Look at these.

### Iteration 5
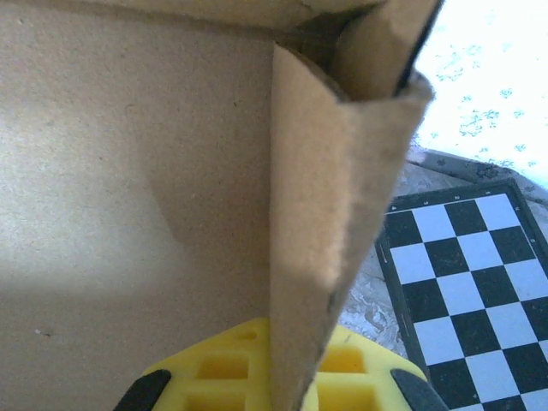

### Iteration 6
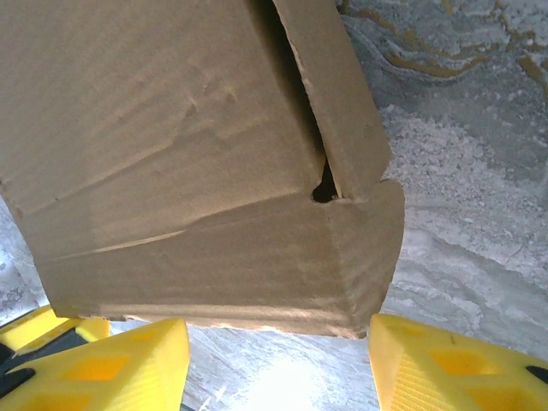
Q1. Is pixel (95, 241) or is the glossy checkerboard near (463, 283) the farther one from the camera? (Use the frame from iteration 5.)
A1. The glossy checkerboard near (463, 283).

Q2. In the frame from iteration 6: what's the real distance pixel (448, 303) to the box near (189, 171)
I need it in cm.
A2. 13.9 centimetres.

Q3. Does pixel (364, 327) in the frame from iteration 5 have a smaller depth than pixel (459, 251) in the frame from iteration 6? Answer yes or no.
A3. No.

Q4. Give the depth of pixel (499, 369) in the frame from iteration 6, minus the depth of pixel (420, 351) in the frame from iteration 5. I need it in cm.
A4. -26.5 centimetres.

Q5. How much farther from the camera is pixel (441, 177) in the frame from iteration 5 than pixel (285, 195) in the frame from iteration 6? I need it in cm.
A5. 34.8 centimetres.

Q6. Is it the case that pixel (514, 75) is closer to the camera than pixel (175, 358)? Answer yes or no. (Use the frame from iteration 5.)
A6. No.

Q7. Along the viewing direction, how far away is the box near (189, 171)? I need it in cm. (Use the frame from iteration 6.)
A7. 12.2 centimetres.

